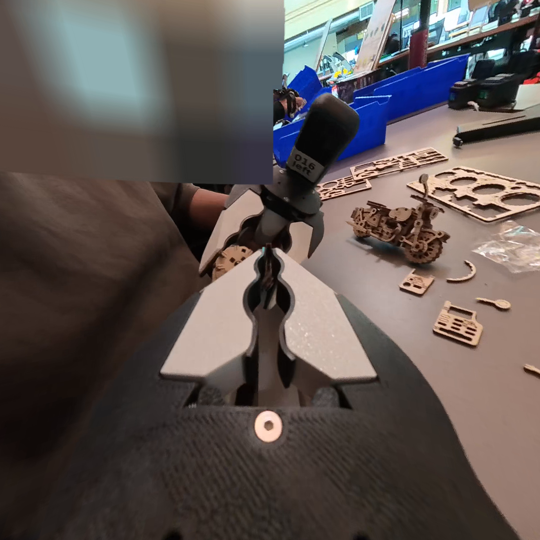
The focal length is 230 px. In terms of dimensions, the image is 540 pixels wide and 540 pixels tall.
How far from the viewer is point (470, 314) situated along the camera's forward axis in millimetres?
192

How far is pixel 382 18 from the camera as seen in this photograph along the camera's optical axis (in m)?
0.975

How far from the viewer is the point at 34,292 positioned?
0.141m

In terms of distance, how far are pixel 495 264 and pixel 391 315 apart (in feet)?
0.383

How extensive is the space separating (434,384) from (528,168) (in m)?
0.374

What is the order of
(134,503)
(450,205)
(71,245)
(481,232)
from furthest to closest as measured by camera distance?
(450,205) → (481,232) → (71,245) → (134,503)

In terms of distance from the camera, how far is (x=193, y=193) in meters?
0.411

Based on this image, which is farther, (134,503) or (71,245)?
(71,245)

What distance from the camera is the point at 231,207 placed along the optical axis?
0.684ft

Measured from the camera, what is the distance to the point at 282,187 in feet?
0.792

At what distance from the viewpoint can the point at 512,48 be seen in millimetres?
1640

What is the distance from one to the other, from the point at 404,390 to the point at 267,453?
4.0 centimetres

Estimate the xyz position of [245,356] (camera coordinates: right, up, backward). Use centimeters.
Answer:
(-0.7, -2.7, -7.0)

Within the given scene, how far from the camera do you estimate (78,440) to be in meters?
0.146

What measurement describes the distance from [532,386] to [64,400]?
11.70 inches

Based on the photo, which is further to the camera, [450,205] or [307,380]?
[450,205]

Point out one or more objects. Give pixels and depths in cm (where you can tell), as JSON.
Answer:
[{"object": "wheel", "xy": [231, 260]}, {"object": "grey table", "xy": [453, 380], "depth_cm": 16.1}, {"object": "built wooden motorcycle model", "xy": [400, 227], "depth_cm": 25.9}, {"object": "clear plastic bag", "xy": [514, 248]}, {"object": "strip", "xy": [267, 277]}]

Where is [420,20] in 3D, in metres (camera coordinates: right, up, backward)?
(0.788, 1.308, -1.187)
